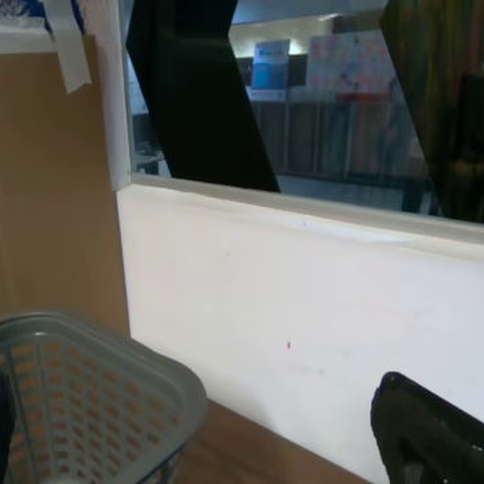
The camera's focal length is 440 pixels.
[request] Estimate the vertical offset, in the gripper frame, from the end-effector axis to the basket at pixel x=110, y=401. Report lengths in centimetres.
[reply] 29.8 centimetres down.
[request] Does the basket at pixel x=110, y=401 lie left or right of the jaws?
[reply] Left.
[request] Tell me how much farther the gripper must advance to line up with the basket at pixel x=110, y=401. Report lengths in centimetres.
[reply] Around 28.6 centimetres.
